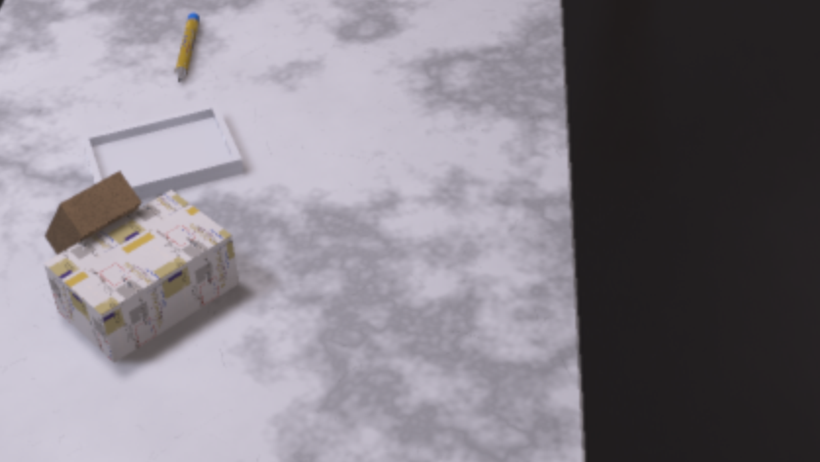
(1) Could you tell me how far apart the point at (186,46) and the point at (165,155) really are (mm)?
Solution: 152 mm
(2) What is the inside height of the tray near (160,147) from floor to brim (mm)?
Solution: 9 mm
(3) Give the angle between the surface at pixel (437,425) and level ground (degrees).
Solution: 0 deg
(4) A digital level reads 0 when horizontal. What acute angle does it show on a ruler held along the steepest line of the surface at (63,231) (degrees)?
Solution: 90 deg
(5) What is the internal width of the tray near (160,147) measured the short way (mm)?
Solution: 71 mm
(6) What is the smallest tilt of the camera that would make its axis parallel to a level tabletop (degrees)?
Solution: 42 deg
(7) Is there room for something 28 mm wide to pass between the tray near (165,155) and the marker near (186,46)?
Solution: Yes
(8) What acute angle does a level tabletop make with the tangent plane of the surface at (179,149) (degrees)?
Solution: 0 deg
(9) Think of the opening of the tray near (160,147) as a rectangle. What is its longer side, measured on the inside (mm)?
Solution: 105 mm
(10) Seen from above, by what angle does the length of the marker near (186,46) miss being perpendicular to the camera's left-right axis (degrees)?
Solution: 2 deg
